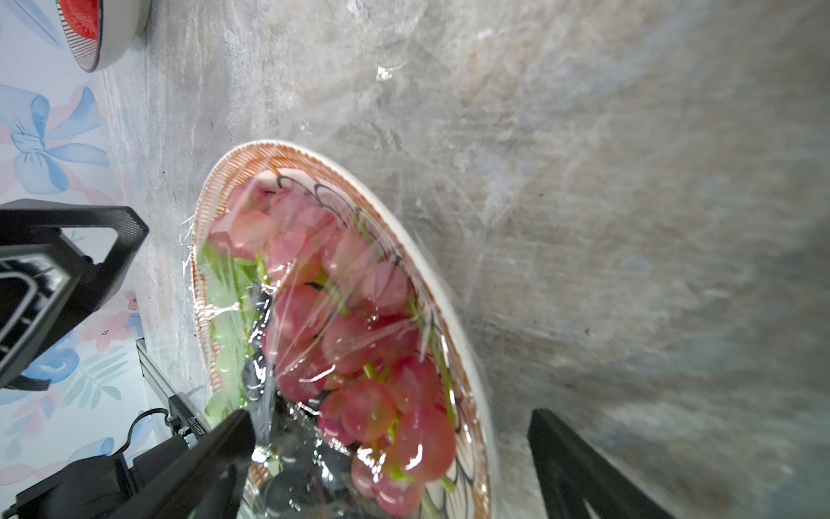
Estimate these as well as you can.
Operator: Should the end effector go left or right so it's aligned with the grapes at column 310, row 310? Format: JSON
Robot: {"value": "left"}
Operator: Could you tell me the side and height adjustment to line the gripper up with the plate at column 251, row 154 in inches? Round it. Format: JSON Positive means left and down.
Robot: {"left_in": 3, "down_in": -3}
Operator: Tell me how much farther the gripper must advance to line up with the grapes at column 310, row 310. Answer in inches. Round it. Format: JSON
Robot: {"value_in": 1}
Operator: How far should I advance the hand so its fingertips are level with the plate at column 251, row 154 in inches? Round it. Format: JSON
Robot: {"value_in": 3}
